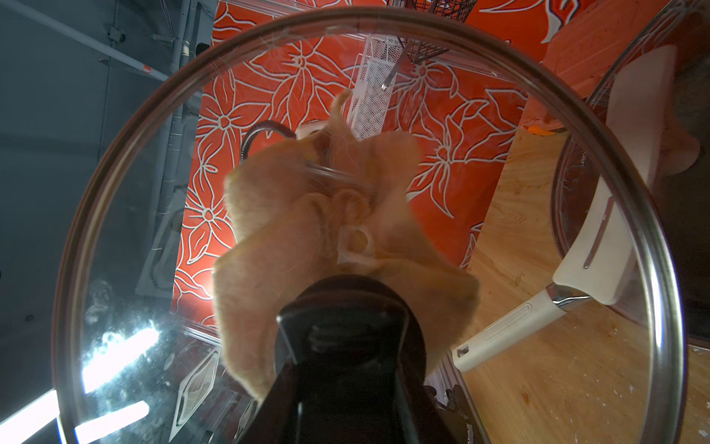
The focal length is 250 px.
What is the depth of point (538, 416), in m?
0.364
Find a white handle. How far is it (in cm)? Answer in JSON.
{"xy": [538, 312], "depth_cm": 29.6}
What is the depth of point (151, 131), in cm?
13.0
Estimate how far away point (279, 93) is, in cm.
77.1
